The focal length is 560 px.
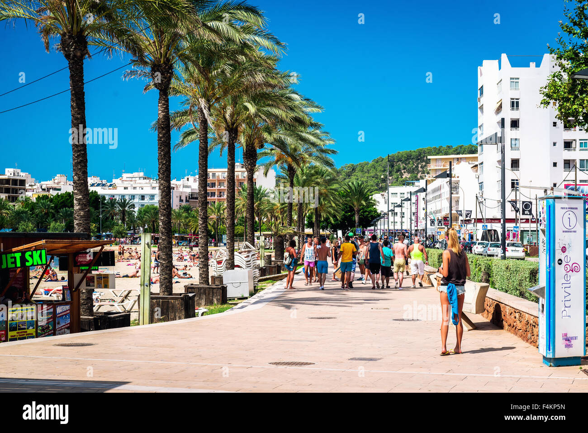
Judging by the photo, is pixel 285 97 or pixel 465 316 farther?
pixel 285 97

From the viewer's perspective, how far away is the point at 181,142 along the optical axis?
28516 millimetres

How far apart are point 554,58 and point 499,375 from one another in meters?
21.1

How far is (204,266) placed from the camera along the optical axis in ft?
63.8

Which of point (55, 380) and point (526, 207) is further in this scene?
point (526, 207)

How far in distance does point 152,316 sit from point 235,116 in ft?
38.4

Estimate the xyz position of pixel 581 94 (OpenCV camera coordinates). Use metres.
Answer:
(11.30, -4.79, 21.98)

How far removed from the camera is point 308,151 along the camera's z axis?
44.1m

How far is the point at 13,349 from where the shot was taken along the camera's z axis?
28.8 feet

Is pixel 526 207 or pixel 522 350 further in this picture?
pixel 526 207

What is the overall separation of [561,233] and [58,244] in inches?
346

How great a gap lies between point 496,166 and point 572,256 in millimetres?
69643

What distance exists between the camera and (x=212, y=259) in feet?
93.7

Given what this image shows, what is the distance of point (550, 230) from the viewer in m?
7.16

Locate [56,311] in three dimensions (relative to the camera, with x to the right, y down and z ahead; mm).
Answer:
(-4862, 1952, 11453)

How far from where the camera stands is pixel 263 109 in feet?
83.0

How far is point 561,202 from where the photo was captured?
23.7ft

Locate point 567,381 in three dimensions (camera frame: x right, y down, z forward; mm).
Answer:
(3149, 1893, 6438)

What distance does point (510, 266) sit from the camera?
13.2 meters
